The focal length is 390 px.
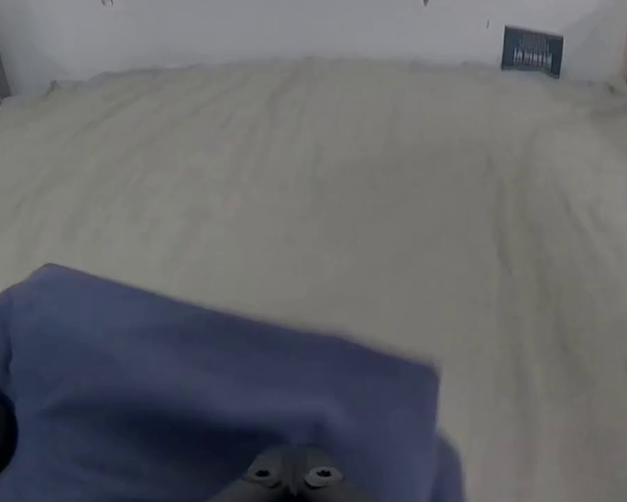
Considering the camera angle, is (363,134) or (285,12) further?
(285,12)

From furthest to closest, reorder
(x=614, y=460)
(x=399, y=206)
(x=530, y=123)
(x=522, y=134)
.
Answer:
1. (x=530, y=123)
2. (x=522, y=134)
3. (x=399, y=206)
4. (x=614, y=460)

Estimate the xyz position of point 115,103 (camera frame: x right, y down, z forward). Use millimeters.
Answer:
(-382, -294, 673)

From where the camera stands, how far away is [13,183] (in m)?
0.41

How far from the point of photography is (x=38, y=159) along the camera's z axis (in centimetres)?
46.3

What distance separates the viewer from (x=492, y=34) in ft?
2.97

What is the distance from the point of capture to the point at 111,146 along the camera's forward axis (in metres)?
0.46

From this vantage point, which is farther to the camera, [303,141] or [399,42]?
[399,42]

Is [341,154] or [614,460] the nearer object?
[614,460]

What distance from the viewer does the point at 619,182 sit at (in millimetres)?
337

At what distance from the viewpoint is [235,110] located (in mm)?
538

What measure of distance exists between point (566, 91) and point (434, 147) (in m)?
0.55

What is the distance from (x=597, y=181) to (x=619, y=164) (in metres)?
0.08

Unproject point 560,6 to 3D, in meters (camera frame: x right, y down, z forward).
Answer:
(0.673, -0.678, 0.805)

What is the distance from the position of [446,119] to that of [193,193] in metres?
0.33

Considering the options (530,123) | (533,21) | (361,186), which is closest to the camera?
(361,186)

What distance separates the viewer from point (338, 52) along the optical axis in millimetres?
1025

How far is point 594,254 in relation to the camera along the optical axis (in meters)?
0.26

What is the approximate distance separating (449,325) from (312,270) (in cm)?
9.4

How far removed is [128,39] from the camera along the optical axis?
1.09m

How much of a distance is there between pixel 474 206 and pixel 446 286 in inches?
4.02

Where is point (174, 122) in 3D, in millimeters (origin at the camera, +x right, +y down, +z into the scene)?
(-194, -184, 515)

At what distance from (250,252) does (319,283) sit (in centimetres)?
5.9
